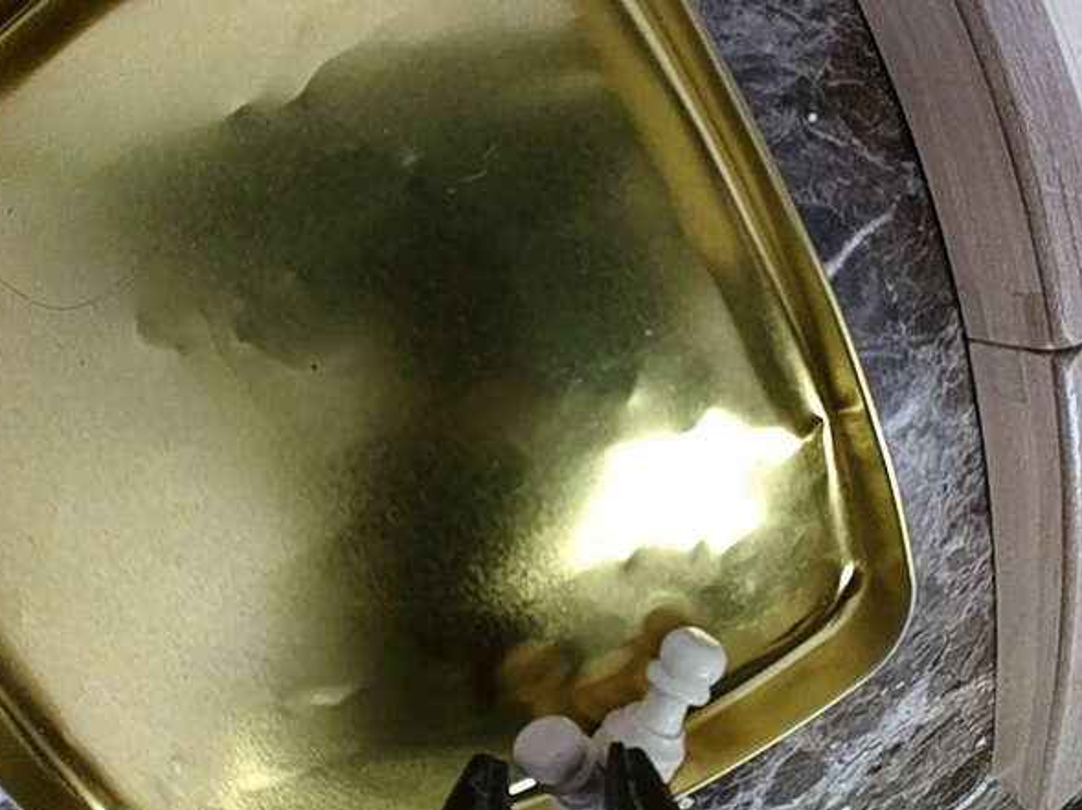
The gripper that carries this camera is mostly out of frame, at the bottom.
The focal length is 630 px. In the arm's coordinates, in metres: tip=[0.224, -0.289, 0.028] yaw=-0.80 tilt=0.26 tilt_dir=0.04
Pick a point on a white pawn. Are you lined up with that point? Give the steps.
White pawn: at (553, 752)
Where the gripper would land: (546, 729)
Error right in the picture ~ -0.002 m
Error up in the picture ~ 0.008 m (measured in the arm's xy plane; from this camera angle, the point appears below the landing spot)
Picture right, in the arm's axes = (cos(yaw), sin(yaw)) = (cos(-0.80), sin(-0.80)) = (0.697, -0.717)
Picture up, in the arm's axes = (-sin(yaw), cos(yaw)) = (0.717, 0.697)
Move = error right * picture right + error up * picture up = -0.002 * (0.697, -0.717) + 0.008 * (0.717, 0.697) = (0.004, 0.007) m
Goal = tip + move = (0.224, -0.289) + (0.004, 0.007) = (0.228, -0.282) m
Length of the move = sqrt(0.004**2 + 0.007**2) = 0.008 m
Lined up (within 0.02 m)? 0.008 < 0.02, so yes
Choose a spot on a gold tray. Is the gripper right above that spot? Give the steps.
Gold tray: at (416, 368)
Where the gripper would land: (546, 729)
Error right in the picture ~ -0.017 m
Error up in the picture ~ 0.064 m
Picture right, in the arm's axes = (cos(yaw), sin(yaw)) = (cos(-0.80), sin(-0.80)) = (0.697, -0.717)
Picture up, in the arm's axes = (-sin(yaw), cos(yaw)) = (0.717, 0.697)
Move = error right * picture right + error up * picture up = -0.017 * (0.697, -0.717) + 0.064 * (0.717, 0.697) = (0.034, 0.057) m
Goal = tip + move = (0.224, -0.289) + (0.034, 0.057) = (0.258, -0.232) m
Length of the move = sqrt(0.034**2 + 0.057**2) = 0.066 m
Lined up (within 0.02 m)? 0.066 >= 0.02, so no
